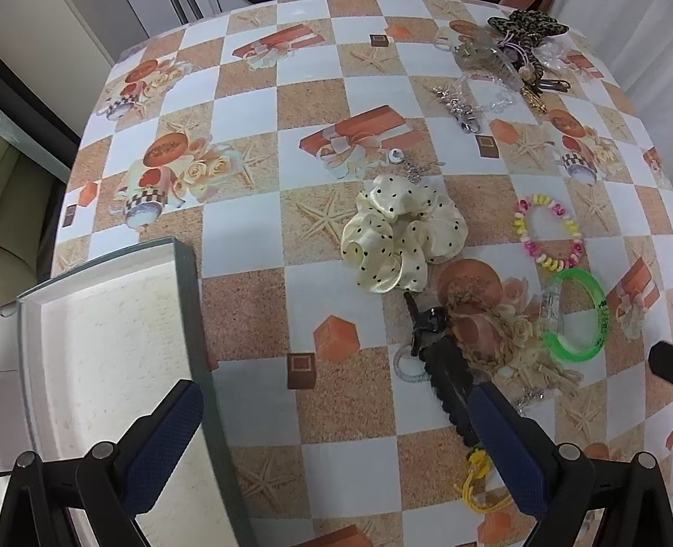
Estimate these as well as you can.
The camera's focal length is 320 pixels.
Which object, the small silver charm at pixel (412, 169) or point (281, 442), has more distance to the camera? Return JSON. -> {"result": "small silver charm at pixel (412, 169)"}
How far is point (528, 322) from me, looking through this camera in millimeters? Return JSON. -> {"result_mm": 214}
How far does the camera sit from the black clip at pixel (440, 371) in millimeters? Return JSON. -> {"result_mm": 201}
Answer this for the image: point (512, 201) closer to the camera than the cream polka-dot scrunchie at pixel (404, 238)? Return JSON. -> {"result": false}
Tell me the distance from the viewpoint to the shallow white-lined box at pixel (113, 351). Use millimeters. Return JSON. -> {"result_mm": 215}
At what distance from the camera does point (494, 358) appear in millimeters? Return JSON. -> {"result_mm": 208}
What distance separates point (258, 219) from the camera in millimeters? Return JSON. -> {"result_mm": 243}
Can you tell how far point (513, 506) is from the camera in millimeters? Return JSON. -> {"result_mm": 175}
